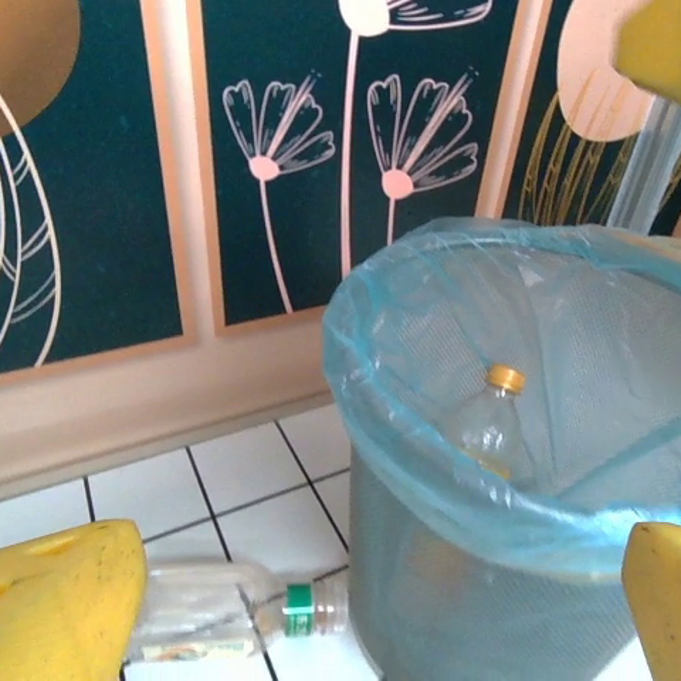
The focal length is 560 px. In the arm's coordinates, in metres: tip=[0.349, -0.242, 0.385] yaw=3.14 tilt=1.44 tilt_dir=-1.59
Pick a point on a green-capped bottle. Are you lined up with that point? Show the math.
Green-capped bottle: pixel (230, 624)
Spot straight below the gripper: below the image
Error right in the image ≈ -0.077 m
Error up in the image ≈ 0.175 m
Image right, in the arm's axes = (cos(yaw), sin(yaw)) = (cos(3.14), sin(3.14)) = (-1.000, 0.002)
Image up, in the arm's axes = (-sin(yaw), cos(yaw)) = (-0.002, -1.000)
Move = error right × image right + error up × image up = -0.077 × (-1.000, 0.002) + 0.175 × (-0.002, -1.000) = (0.077, -0.175) m
New position = tip + move = (0.349, -0.242) + (0.077, -0.175) = (0.426, -0.417) m
Length of the move = √(0.077² + (-0.175)²) = 0.191 m
Lined up (within 0.02 m)? 0.191 ≥ 0.02, so no
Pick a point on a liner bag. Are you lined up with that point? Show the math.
Liner bag: pixel (563, 511)
Spot straight below the gripper: below the image
Error right in the image ≈ 0.081 m
Error up in the image ≈ 0.083 m
Image right, in the arm's axes = (cos(yaw), sin(yaw)) = (cos(3.14), sin(3.14)) = (-1.000, 0.002)
Image up, in the arm's axes = (-sin(yaw), cos(yaw)) = (-0.002, -1.000)
Move = error right × image right + error up × image up = 0.081 × (-1.000, 0.002) + 0.083 × (-0.002, -1.000) = (-0.081, -0.083) m
New position = tip + move = (0.349, -0.242) + (-0.081, -0.083) = (0.268, -0.325) m
Length of the move = √((-0.081)² + (-0.083)²) = 0.116 m
Lined up (within 0.02 m)? 0.116 ≥ 0.02, so no
